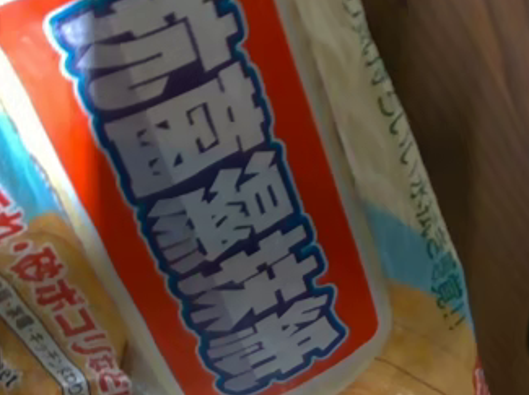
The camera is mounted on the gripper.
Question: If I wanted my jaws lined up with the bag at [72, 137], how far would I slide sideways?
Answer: Left 0.025 m

